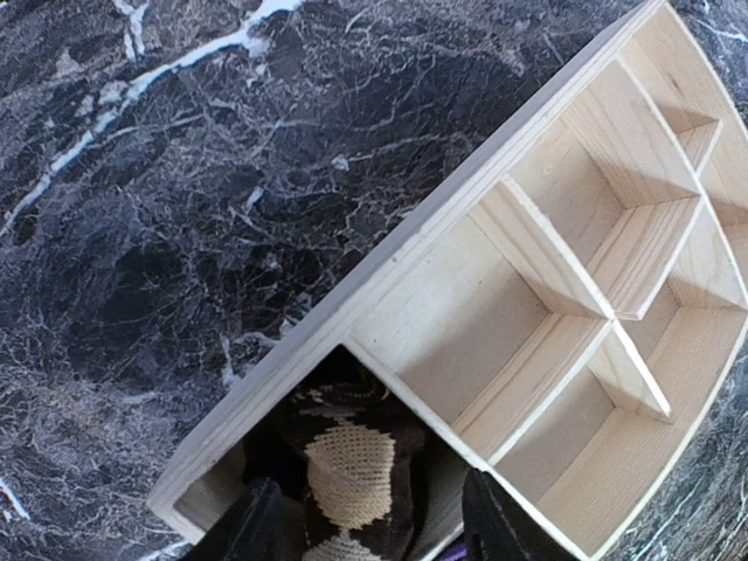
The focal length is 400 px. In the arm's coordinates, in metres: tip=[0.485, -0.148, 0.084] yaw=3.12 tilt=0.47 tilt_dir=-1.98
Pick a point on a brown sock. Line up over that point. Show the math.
Brown sock: pixel (352, 473)
Spot straight below the gripper: (360, 462)
Offset right in the picture ≈ -0.002 m
Offset up in the picture ≈ -0.004 m
Picture right, in the arm's axes = (cos(yaw), sin(yaw)) = (cos(3.12), sin(3.12)) = (-1.000, 0.022)
Picture up, in the arm's axes = (-sin(yaw), cos(yaw)) = (-0.022, -1.000)
Move = offset right * picture right + offset up * picture up = -0.002 * (-1.000, 0.022) + (-0.004) * (-0.022, -1.000) = (0.002, 0.004) m
Target = tip + move = (0.485, -0.148) + (0.002, 0.004) = (0.487, -0.144) m
Length of the move = sqrt(0.002^2 + 0.004^2) = 0.004 m
Lined up to begin with (within 0.02 m)? 0.004 < 0.02, so yes
